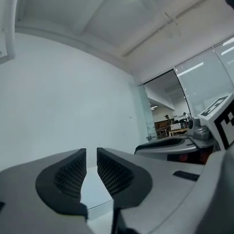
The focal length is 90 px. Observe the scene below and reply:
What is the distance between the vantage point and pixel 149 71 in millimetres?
2206

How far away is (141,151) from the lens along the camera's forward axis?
0.181 m

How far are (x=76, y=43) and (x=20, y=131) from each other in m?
1.837

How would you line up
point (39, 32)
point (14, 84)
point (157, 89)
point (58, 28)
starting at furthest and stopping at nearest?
1. point (157, 89)
2. point (58, 28)
3. point (39, 32)
4. point (14, 84)

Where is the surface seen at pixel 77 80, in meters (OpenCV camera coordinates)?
(-0.472, -0.455, 0.953)

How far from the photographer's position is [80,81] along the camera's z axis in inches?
38.78

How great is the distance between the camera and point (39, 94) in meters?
0.590

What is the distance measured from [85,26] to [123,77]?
152.5 centimetres

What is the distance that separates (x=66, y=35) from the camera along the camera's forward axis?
3.552 ft

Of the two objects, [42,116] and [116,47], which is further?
[116,47]

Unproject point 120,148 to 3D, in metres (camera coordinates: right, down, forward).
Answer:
(0.056, 0.445, 1.267)

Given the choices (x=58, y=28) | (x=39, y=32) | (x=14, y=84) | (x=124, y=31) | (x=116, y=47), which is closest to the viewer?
(x=14, y=84)

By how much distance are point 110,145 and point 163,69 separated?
2.112 meters

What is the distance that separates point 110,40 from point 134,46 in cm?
75.8

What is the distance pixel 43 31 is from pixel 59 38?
1.119 feet

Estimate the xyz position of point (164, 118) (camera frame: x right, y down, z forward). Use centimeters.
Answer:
(348.6, 15.1, 639.5)

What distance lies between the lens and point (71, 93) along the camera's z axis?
862mm

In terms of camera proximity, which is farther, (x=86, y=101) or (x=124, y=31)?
(x=124, y=31)

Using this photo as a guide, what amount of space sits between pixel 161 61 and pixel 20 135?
287.7 cm

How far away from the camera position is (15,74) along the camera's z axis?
403mm

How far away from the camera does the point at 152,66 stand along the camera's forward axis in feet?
6.974

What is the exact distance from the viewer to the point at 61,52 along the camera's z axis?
0.826 metres

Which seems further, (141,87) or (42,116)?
(141,87)
